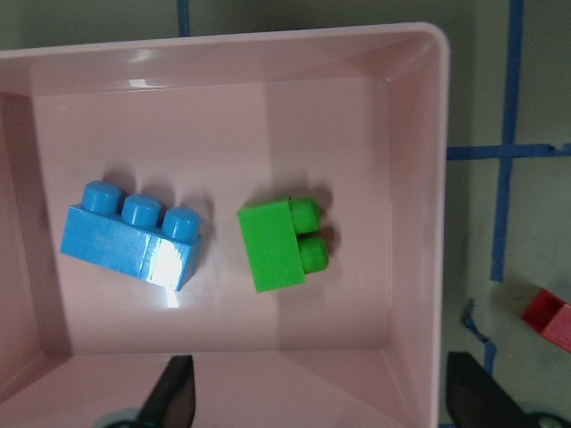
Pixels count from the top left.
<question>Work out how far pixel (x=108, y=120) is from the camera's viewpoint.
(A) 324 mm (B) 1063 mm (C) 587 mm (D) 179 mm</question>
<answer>(A)</answer>
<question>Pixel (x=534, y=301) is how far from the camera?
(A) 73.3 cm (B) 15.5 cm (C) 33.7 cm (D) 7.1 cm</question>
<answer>(C)</answer>
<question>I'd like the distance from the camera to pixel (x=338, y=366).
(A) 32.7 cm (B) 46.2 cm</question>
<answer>(A)</answer>
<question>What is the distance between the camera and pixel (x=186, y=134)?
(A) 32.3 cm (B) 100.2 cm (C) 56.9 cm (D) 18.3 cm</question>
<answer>(A)</answer>
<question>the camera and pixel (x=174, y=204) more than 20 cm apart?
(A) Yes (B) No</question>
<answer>(A)</answer>
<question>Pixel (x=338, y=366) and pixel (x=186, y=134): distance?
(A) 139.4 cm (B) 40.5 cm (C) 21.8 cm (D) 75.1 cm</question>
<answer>(C)</answer>
